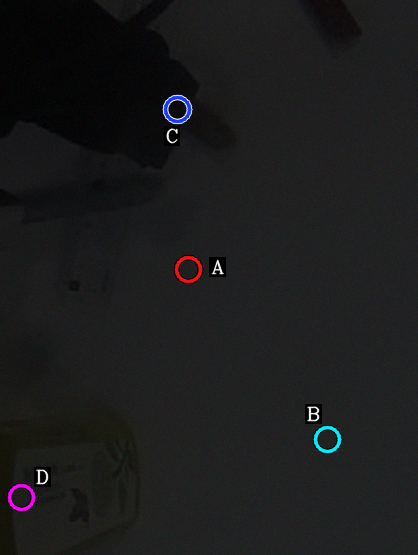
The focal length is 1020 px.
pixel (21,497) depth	37.7 cm
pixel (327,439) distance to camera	46.7 cm
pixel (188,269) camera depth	49.3 cm
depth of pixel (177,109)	42.8 cm
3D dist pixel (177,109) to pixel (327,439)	16.4 cm
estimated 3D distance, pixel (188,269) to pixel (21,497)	15.5 cm
